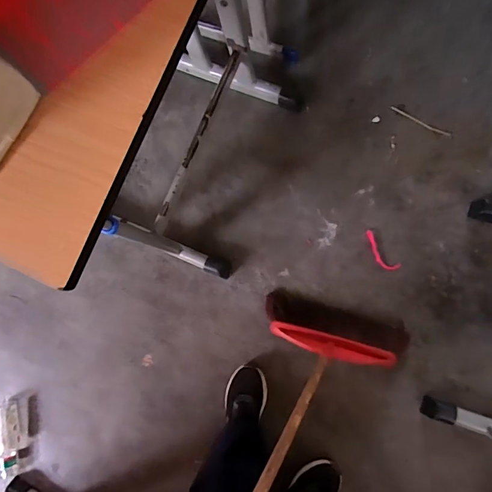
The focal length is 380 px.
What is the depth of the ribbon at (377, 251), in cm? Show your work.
Endpoints: (366, 230), (398, 269)
True span ~ 13.8 cm
Span in the image = sqrt((398 - 366)**2 + (269 - 230)**2) = 50 px
Distance = focal length * true span / span in the image = 380 * 13.8 / 50 = 104.9 cm
